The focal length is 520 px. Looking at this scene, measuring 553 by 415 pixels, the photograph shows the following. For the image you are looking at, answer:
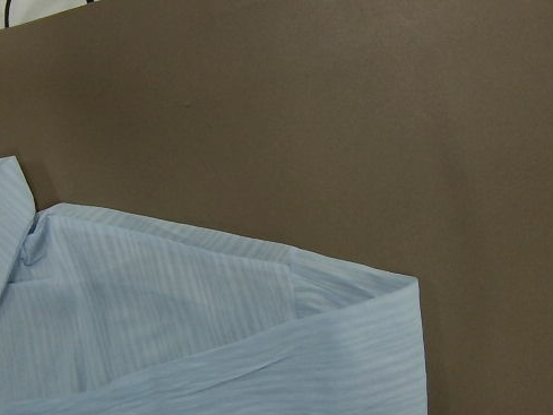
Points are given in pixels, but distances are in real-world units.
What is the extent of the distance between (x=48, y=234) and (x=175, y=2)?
16.0 centimetres

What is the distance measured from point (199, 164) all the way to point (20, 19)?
26.5 centimetres

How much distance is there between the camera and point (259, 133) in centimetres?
30.3

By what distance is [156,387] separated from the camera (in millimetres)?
297

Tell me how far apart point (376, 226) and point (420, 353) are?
7.0cm

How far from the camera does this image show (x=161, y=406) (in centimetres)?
29.5

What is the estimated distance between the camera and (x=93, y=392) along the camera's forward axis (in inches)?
11.82

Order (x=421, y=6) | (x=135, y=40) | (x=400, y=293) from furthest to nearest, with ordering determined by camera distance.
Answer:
(x=135, y=40) → (x=421, y=6) → (x=400, y=293)

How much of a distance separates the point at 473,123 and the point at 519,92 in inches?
1.14

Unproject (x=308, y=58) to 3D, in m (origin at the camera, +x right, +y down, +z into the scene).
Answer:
(0.018, -0.086, 0.302)

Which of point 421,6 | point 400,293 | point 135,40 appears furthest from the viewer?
point 135,40

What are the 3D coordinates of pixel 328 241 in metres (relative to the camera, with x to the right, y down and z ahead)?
(0.029, 0.019, 0.293)

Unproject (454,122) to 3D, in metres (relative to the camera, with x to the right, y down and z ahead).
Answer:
(0.096, -0.046, 0.289)

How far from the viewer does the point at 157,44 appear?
1.032ft

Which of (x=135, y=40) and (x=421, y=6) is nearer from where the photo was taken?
(x=421, y=6)

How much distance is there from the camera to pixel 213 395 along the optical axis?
0.292m

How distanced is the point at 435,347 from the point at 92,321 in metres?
0.195

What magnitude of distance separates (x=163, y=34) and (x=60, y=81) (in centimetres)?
7.2

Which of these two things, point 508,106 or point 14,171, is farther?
point 14,171

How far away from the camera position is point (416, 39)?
29.5cm

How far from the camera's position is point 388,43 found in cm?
29.7

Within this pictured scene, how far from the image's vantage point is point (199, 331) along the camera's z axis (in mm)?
296
